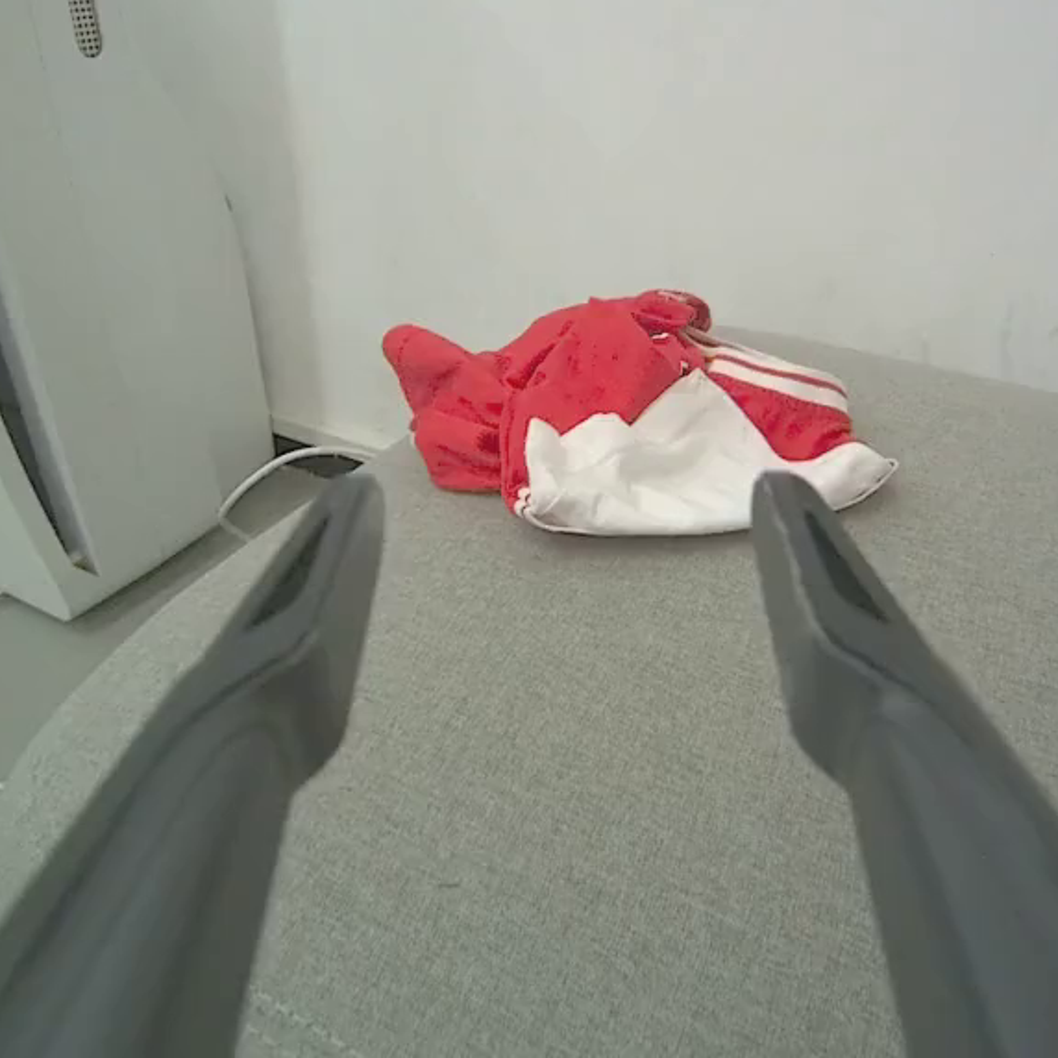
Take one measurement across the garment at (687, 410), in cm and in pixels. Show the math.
Actual span ≈ 21.2 cm
Edge pixels: (418, 449), (841, 389)
Apparent span = √((841 − 418)² + (449 − 389)²) = 427 px
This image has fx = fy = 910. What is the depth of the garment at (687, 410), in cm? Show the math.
Distance from the camera = focal length × actual span / apparent span = 910 × 21.2 / 427 = 45.2 cm
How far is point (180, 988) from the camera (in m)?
0.060
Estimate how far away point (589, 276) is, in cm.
87.8
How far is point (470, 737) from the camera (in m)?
0.306
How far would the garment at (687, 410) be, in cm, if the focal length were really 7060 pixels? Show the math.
Distance from the camera = focal length × actual span / apparent span = 7060 × 21.2 / 427 = 350.5 cm
